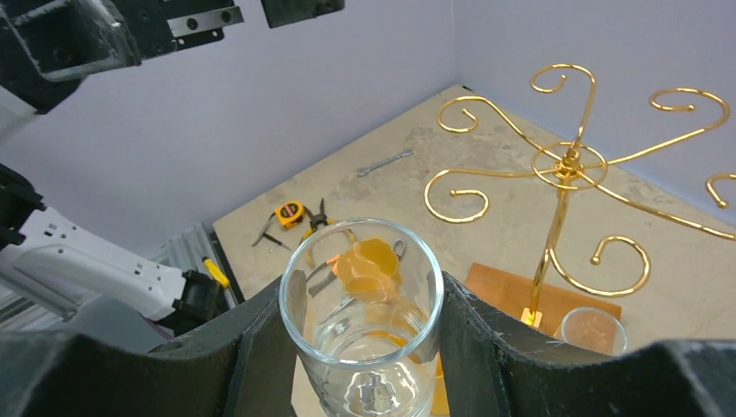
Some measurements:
<question>what depth is the surface at <427, 228> at
Measure in mm. A rough figure will do.</question>
<answer>704</answer>
<question>Depth to the surface at <68, 296>, please. Measure in mm. A rough figure will do.</question>
<answer>750</answer>
<question>How far does the camera sit from the surface at <186, 67> (mm)? A rough figure will do.</question>
<answer>657</answer>
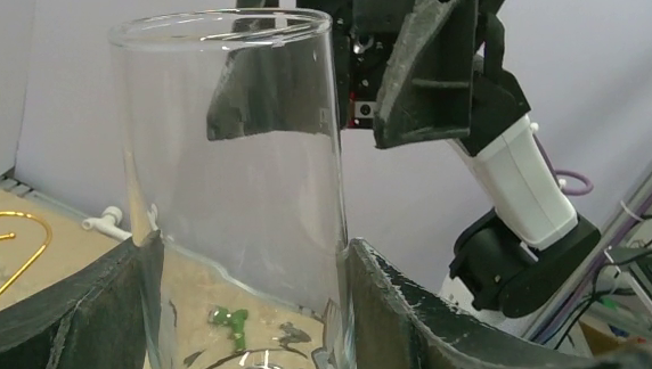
<question>what depth is the surface at <258, 160> at
Measure in mm. A rough figure will do.</question>
<answer>91</answer>
<question>Depth to the surface at <646, 297>, please. Measure in mm. A rough figure will do.</question>
<answer>733</answer>
<question>How far does the camera sit from the surface at <21, 31> (mm)? A rough figure will do.</question>
<answer>787</answer>
